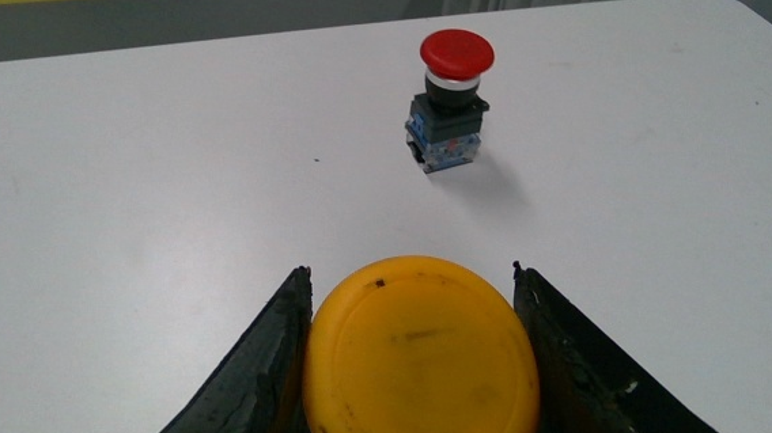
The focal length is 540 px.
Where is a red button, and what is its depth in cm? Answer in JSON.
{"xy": [450, 113], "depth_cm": 29.2}
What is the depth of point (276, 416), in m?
0.072
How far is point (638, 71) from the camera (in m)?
0.392
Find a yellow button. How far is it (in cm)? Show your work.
Position in the image: (422, 371)
Edge pixels: (305, 370), (537, 370)
Size in pixels = 537 − 305 = 232 px
Actual size ≈ 3.5 cm
Distance = focal length × actual size / size in pixels = 540 × 3.5 / 232 = 8.1 cm
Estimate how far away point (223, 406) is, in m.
0.065
